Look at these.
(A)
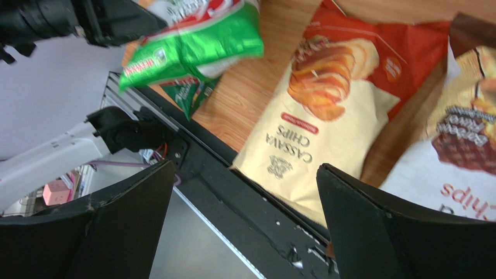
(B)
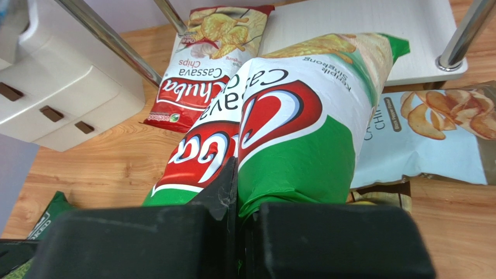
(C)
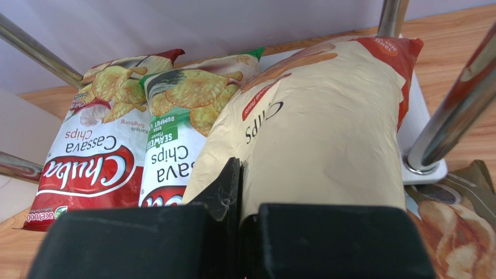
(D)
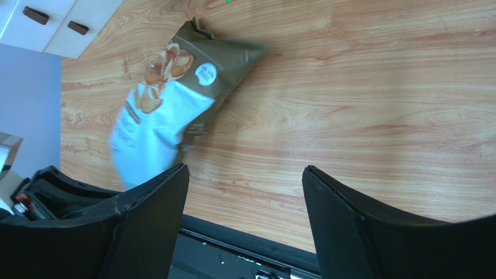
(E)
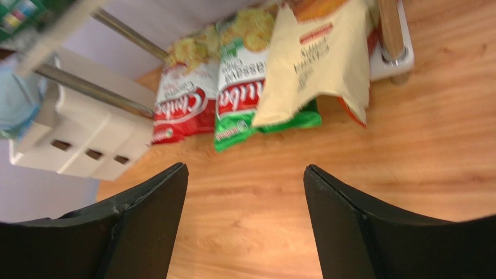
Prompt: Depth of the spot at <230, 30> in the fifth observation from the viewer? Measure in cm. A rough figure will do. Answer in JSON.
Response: {"estimate_cm": 44}

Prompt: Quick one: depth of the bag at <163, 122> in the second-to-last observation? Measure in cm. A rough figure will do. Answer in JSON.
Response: {"estimate_cm": 33}

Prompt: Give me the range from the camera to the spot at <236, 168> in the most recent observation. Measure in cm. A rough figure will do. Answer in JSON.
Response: {"estimate_cm": 52}

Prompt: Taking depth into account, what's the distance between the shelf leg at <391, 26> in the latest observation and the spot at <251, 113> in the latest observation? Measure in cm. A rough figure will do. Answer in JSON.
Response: {"estimate_cm": 20}

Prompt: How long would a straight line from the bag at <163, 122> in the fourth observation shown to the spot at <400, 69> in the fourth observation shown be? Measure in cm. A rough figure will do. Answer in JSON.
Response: {"estimate_cm": 29}

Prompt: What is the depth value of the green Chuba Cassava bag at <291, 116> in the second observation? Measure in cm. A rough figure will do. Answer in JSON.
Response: {"estimate_cm": 11}

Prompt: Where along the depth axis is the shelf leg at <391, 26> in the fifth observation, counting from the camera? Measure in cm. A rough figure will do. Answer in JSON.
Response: {"estimate_cm": 29}

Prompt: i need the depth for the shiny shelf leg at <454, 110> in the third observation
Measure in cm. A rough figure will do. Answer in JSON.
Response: {"estimate_cm": 16}

